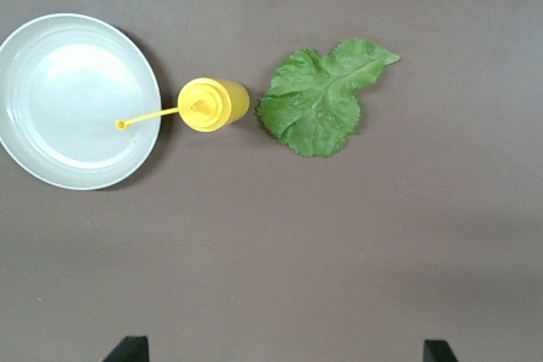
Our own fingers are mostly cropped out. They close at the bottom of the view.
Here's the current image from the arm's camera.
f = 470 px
[INFO] hand-frame displacement to the lettuce leaf: Right 3 mm, up 95 mm, forward 393 mm
